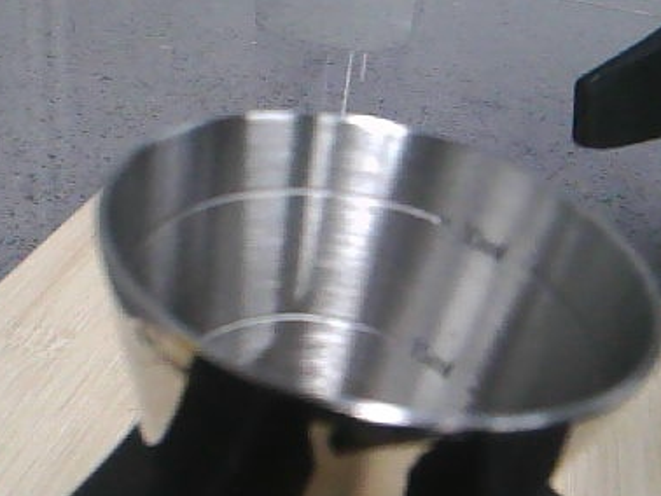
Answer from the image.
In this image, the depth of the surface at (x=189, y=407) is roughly 63 millimetres.
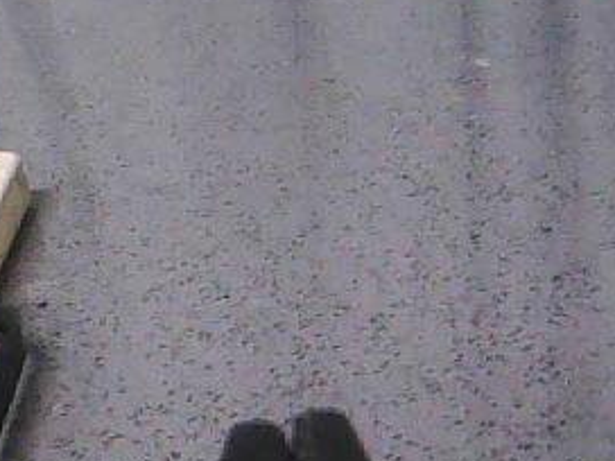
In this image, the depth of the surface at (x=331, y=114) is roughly 421 millimetres.
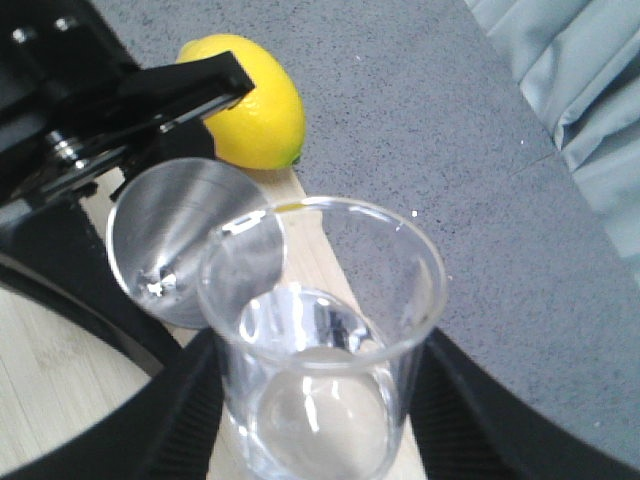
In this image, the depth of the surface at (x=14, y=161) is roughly 126 millimetres.
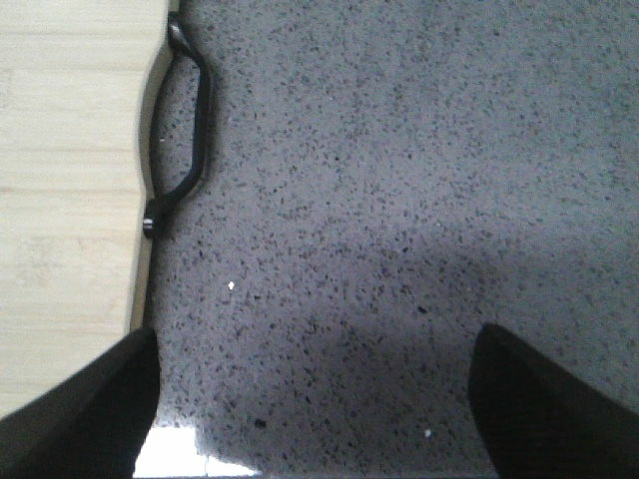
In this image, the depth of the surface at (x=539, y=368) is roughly 93 millimetres.
